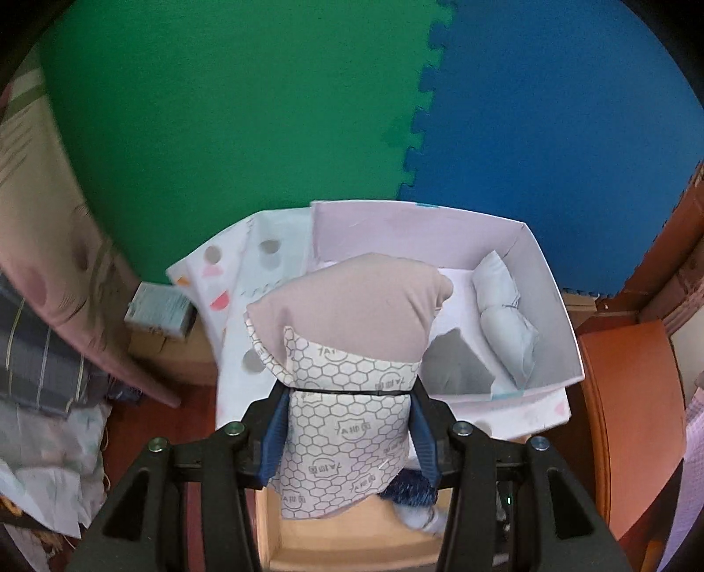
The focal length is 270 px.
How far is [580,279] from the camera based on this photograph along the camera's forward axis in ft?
2.130

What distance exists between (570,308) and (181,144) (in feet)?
3.651

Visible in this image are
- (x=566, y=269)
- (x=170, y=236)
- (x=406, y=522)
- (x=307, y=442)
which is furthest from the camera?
(x=566, y=269)

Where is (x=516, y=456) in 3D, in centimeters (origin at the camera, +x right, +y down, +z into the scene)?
(5.3, 4.9, 6.3)

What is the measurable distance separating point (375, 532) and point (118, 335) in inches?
26.57

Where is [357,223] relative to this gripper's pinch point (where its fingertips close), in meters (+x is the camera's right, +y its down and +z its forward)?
(0.011, -0.132, 0.197)

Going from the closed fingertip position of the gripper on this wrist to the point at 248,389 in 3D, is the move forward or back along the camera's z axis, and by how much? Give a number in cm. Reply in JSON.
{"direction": "forward", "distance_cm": 16.5}

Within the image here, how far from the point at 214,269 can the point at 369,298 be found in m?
0.409

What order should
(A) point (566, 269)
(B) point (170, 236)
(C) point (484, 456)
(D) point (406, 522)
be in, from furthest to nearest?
1. (A) point (566, 269)
2. (B) point (170, 236)
3. (D) point (406, 522)
4. (C) point (484, 456)

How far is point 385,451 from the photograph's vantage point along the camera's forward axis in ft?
0.314

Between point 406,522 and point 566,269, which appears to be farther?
point 566,269

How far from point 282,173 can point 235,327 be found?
270 millimetres

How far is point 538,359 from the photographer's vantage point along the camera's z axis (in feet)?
0.917

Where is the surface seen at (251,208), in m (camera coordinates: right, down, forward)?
(-0.184, -0.177, 0.469)

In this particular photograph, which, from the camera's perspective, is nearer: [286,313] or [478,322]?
[286,313]

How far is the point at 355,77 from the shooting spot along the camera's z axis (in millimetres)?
287

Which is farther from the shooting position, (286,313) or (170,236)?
(170,236)

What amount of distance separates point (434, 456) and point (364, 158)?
437 mm

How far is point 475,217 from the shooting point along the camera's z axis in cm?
31.8

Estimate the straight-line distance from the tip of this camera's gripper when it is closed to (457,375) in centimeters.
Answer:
21.6

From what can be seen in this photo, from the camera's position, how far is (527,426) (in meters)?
0.273

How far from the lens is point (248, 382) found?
11.82 inches

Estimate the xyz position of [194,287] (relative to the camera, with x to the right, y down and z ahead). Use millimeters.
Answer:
(-276, -25, 431)

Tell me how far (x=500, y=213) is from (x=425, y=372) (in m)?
0.386

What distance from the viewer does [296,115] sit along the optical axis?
33.5cm

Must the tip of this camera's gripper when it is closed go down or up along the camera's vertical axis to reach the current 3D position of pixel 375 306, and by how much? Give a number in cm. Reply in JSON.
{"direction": "up", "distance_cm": 3.3}

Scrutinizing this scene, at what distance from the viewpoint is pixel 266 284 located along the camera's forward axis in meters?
0.372
